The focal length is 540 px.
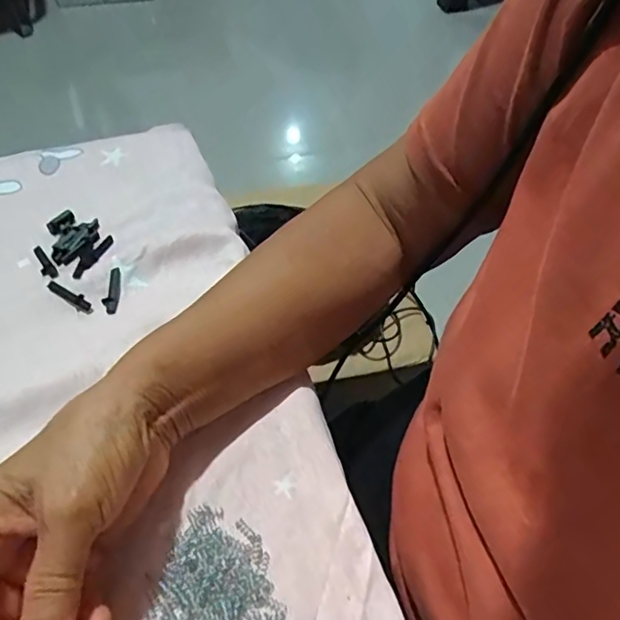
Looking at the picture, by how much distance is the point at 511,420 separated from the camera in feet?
0.84

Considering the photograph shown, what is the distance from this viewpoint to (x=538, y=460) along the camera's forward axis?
0.24m

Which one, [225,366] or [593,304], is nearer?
[593,304]

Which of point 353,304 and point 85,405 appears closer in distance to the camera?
point 85,405

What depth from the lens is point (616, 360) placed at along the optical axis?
210 mm

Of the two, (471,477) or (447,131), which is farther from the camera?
(447,131)

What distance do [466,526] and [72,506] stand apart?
0.18 m

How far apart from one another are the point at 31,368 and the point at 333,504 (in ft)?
0.68

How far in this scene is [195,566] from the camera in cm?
28.4

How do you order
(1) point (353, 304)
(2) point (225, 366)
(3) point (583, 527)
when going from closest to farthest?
(3) point (583, 527) → (2) point (225, 366) → (1) point (353, 304)

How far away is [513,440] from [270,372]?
14.2cm

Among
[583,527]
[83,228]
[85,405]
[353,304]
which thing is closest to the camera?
[583,527]

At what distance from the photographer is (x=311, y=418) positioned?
0.34 metres

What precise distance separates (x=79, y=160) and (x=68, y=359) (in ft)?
0.67

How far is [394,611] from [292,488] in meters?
0.08

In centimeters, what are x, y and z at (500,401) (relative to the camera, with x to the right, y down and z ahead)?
(9.2, 4.4, 26.2)

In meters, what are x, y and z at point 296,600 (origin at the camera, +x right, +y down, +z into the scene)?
(-0.007, 0.149, 0.280)

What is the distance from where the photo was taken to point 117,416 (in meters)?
0.26

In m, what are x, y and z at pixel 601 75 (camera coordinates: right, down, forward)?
(0.124, -0.100, 0.231)

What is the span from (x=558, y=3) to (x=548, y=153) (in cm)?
6.6

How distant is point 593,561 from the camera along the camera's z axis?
21.5 centimetres

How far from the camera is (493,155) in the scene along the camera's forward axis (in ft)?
0.98

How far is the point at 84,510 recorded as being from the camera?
22.9 cm
